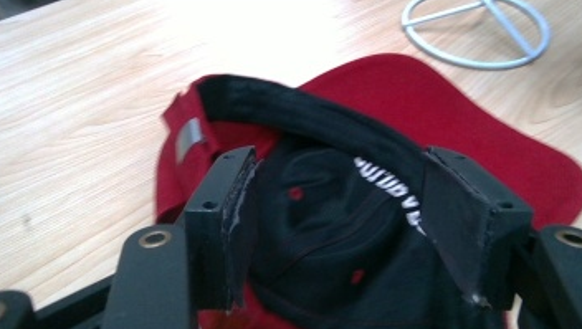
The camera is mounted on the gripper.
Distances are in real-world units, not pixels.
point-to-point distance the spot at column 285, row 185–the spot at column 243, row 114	2 in
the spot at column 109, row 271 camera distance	9 in
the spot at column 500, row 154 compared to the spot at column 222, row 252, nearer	the spot at column 222, row 252
